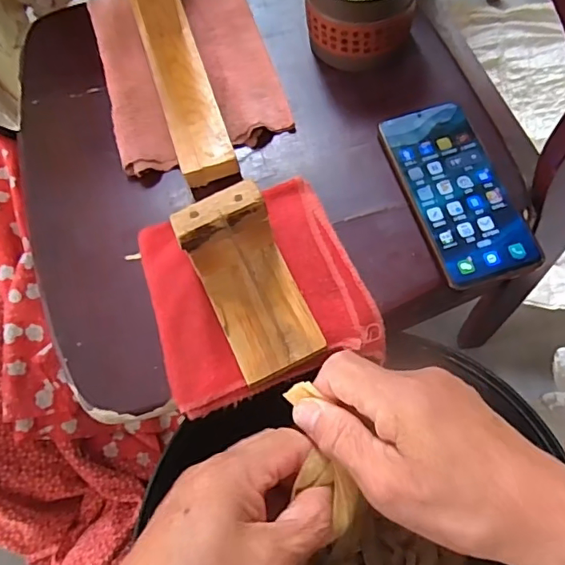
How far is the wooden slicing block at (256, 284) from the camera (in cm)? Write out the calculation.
Opposite edges: (204, 198), (288, 375)
Real size across the view ≈ 13.1 cm
Apparent size = sqrt((288 - 204)^2 + (375 - 198)^2) = 196 px
Focal length ≈ 530 px
Depth = focal length * real size / apparent size = 530 * 13.1 / 196 = 35.4 cm
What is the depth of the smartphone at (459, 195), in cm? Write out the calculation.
Opposite edges: (415, 111), (498, 277)
Real size across the view ≈ 14.8 cm
Apparent size = sqrt((498 - 415)^2 + (277 - 111)^2) = 186 px
Depth = focal length * real size / apparent size = 530 * 14.8 / 186 = 42.2 cm
